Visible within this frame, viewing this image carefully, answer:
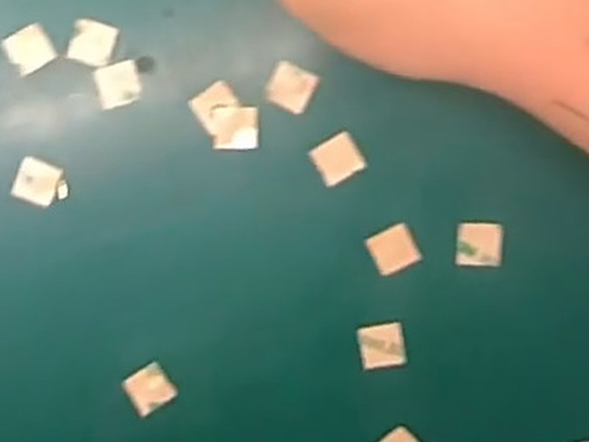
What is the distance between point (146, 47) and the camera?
1.106ft

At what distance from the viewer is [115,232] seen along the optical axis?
354mm

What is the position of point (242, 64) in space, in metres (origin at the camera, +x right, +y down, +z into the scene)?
(-0.019, -0.058, 0.336)

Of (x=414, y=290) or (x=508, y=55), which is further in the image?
(x=414, y=290)

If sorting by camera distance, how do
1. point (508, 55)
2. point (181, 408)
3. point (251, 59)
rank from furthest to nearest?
point (181, 408), point (251, 59), point (508, 55)

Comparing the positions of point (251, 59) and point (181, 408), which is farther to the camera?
point (181, 408)

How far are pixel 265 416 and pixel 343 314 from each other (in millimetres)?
51

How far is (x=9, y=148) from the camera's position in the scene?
1.145ft

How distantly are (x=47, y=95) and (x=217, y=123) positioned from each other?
6.5 cm

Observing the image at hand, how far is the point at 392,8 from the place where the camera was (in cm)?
25.3

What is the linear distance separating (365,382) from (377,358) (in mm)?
11

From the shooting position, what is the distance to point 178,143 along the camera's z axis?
0.343 meters

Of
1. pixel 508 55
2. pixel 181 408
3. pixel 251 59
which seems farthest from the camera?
pixel 181 408

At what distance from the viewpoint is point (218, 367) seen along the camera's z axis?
366 mm

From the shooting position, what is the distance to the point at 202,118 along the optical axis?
0.340 m

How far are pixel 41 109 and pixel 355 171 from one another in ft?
0.394

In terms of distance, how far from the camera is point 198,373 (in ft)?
1.202

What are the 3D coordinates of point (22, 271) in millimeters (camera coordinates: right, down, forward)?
(-104, 19, 357)

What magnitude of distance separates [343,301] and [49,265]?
0.372 feet

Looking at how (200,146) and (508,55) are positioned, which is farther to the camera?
(200,146)

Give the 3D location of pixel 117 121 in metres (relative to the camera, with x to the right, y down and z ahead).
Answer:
(-0.067, -0.037, 0.344)

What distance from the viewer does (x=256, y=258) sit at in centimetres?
35.5

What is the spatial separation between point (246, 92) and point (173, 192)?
48 mm
